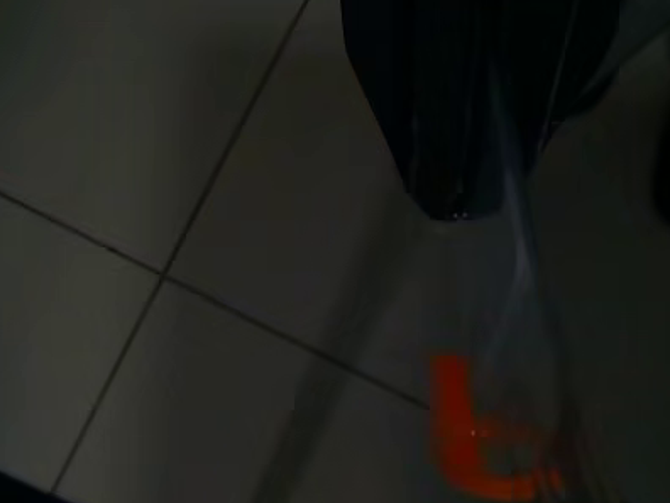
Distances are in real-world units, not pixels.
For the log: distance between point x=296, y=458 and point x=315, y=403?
~6.0 centimeters.
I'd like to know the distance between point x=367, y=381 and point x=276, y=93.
~31.3 centimeters.
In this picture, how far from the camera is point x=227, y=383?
~70.6 centimeters.
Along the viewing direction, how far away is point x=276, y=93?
~71.2 centimeters.
